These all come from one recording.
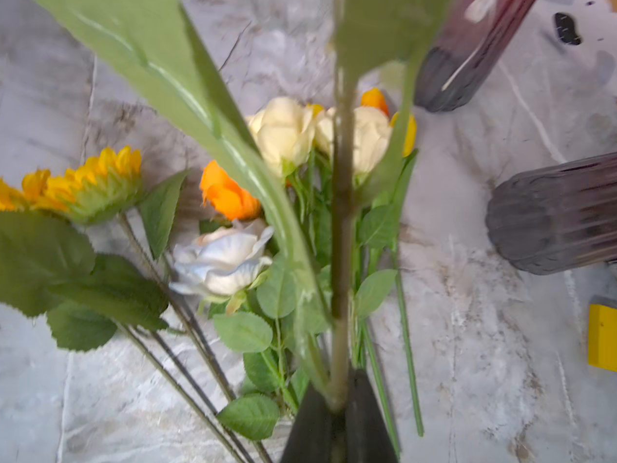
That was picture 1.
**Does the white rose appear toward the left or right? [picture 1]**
left

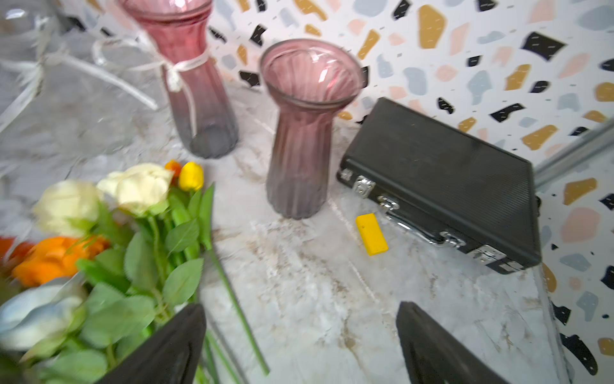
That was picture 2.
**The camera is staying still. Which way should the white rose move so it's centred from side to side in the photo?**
right

